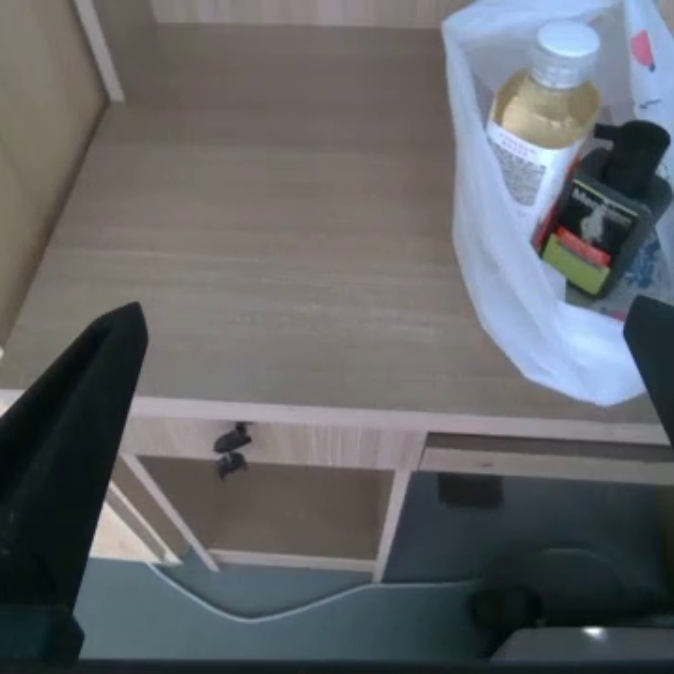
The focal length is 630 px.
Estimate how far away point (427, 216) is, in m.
0.52
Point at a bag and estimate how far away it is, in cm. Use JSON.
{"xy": [560, 339], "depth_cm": 36.3}
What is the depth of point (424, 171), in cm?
55.2
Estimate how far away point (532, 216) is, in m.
0.43
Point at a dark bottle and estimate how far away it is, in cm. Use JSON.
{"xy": [615, 203], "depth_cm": 40.3}
